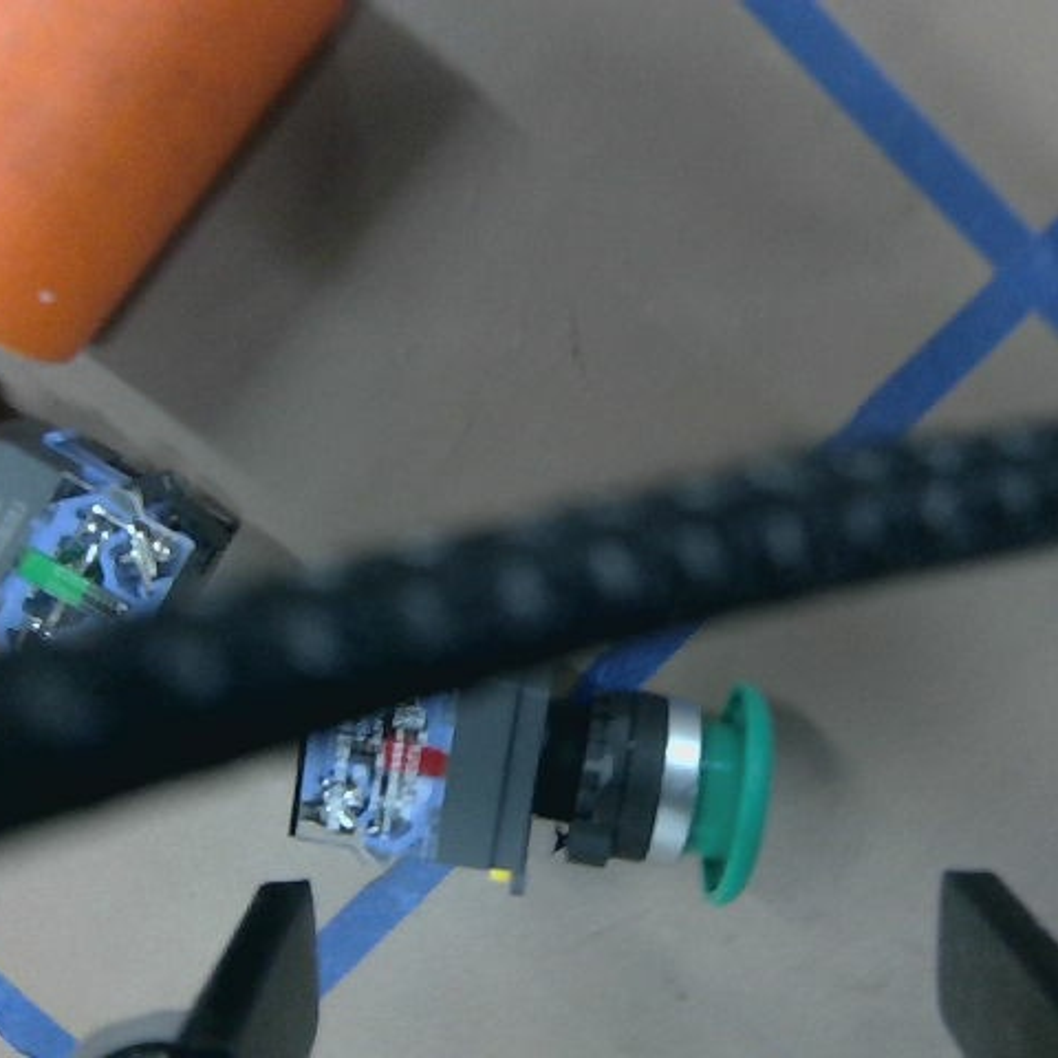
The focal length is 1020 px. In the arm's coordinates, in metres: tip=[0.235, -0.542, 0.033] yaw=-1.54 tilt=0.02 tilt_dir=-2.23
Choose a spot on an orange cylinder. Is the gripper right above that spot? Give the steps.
Orange cylinder: at (27, 148)
Spot straight below the gripper: (611, 862)
Error right in the image ≈ -0.084 m
Error up in the image ≈ 0.114 m
Image right, in the arm's axes = (cos(yaw), sin(yaw)) = (cos(-1.54), sin(-1.54)) = (0.031, -1.000)
Image up, in the arm's axes = (-sin(yaw), cos(yaw)) = (1.000, 0.031)
Move = error right * image right + error up * image up = -0.084 * (0.031, -1.000) + 0.114 * (1.000, 0.031) = (0.111, 0.088) m
New position = tip + move = (0.235, -0.542) + (0.111, 0.088) = (0.346, -0.454) m
Distance to move = sqrt(0.111^2 + 0.088^2) = 0.142 m
Lined up (within 0.02 m)? 0.142 >= 0.02, so no
